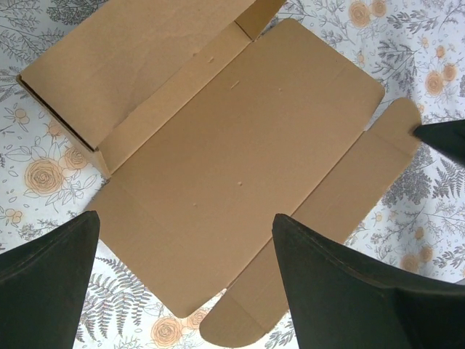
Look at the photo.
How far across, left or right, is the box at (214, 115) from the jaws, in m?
0.029 m to the right
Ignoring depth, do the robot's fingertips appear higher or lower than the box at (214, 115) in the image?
lower
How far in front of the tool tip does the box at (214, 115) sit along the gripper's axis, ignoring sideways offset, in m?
approx. 0.218 m
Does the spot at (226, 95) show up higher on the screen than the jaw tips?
yes
